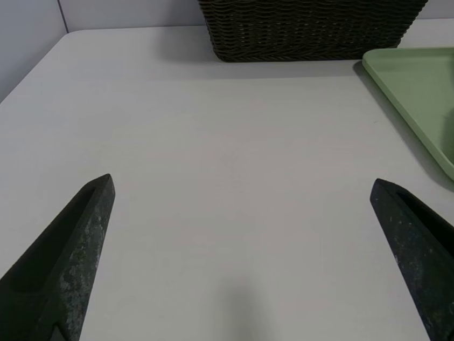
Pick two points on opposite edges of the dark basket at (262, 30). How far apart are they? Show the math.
Real size: about 23.8 cm
Opposite edges: (209, 31), (405, 31)
Size in pixels = 405 - 209 = 196 px
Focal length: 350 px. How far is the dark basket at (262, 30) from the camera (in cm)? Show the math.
Depth = focal length * real size / size in pixels = 350 * 23.8 / 196 = 42.5 cm
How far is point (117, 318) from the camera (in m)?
0.20
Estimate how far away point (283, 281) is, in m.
0.21
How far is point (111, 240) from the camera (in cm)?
24.1
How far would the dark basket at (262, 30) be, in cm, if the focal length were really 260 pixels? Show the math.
Depth = focal length * real size / size in pixels = 260 * 23.8 / 196 = 31.6 cm
